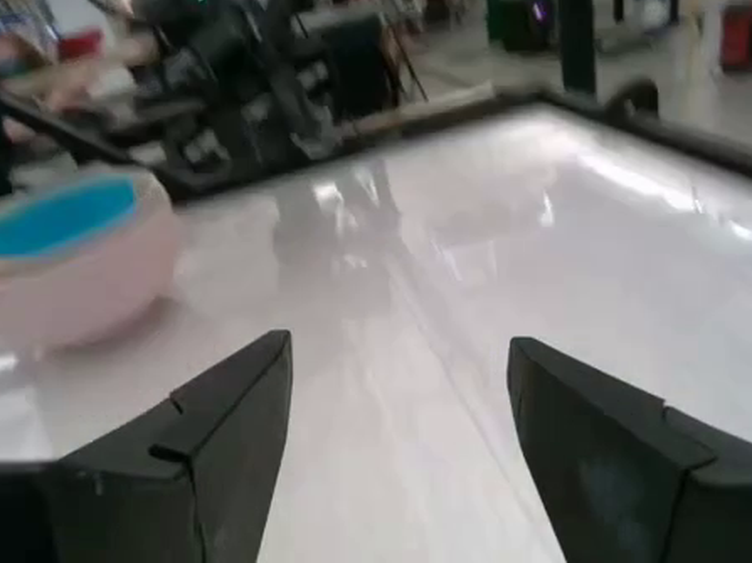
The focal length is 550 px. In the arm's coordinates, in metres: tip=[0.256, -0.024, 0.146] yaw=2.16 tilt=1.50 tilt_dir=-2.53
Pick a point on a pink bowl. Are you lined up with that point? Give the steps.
Pink bowl: pixel (51, 305)
Where the gripper would land if lowered straight down: below the picture
Gap right in the picture ~ -0.247 m
Gap up in the picture ~ 0.246 m
Picture right, in the arm's axes = (cos(yaw), sin(yaw)) = (cos(2.16), sin(2.16)) = (-0.556, 0.831)
Picture up, in the arm's axes = (-sin(yaw), cos(yaw)) = (-0.831, -0.556)
Move = gap right * picture right + gap up * picture up = -0.247 * (-0.556, 0.831) + 0.246 * (-0.831, -0.556) = (-0.067, -0.342) m
Target = tip + move = (0.256, -0.024) + (-0.067, -0.342) = (0.189, -0.366) m
Distance to move = sqrt((-0.067)**2 + (-0.342)**2) = 0.349 m
Lined up (within 0.02 m)? 0.349 >= 0.02, so no
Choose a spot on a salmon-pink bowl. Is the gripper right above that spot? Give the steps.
Salmon-pink bowl: pixel (54, 268)
Where the gripper would land if lowered straight down: below the picture
Gap right in the picture ~ -0.231 m
Gap up in the picture ~ 0.246 m
Picture right, in the arm's axes = (cos(yaw), sin(yaw)) = (cos(2.16), sin(2.16)) = (-0.556, 0.831)
Picture up, in the arm's axes = (-sin(yaw), cos(yaw)) = (-0.831, -0.556)
Move = gap right * picture right + gap up * picture up = -0.231 * (-0.556, 0.831) + 0.246 * (-0.831, -0.556) = (-0.076, -0.329) m
Target = tip + move = (0.256, -0.024) + (-0.076, -0.329) = (0.180, -0.353) m
Distance to move = sqrt((-0.076)**2 + (-0.329)**2) = 0.338 m
Lined up (within 0.02 m)? 0.338 >= 0.02, so no
